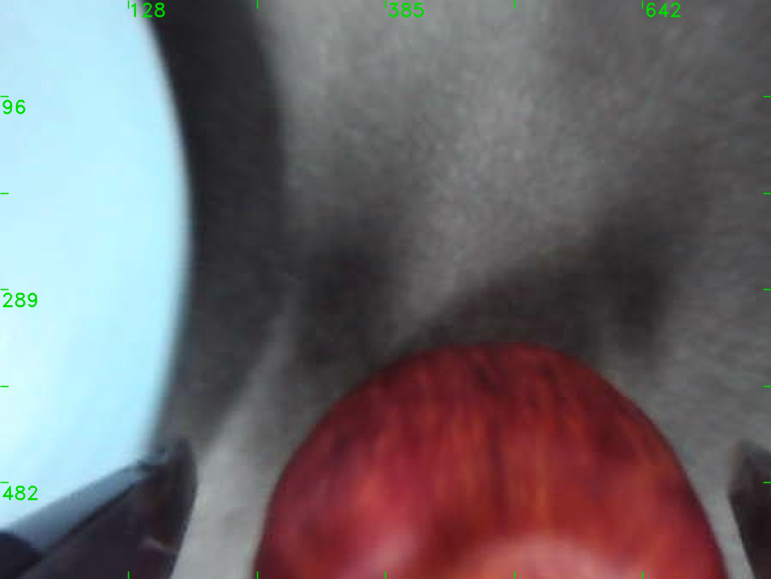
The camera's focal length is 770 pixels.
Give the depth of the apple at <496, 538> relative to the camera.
It's about 9.2 cm away.
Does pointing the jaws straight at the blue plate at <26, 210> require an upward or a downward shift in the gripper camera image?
Nudge it up.
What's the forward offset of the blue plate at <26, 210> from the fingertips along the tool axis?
The blue plate at <26, 210>: 2.9 cm.
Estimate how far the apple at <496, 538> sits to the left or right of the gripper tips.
Estimate: 0.4 cm to the right.
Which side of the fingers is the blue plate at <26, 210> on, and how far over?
Approximately 8.3 cm to the left.
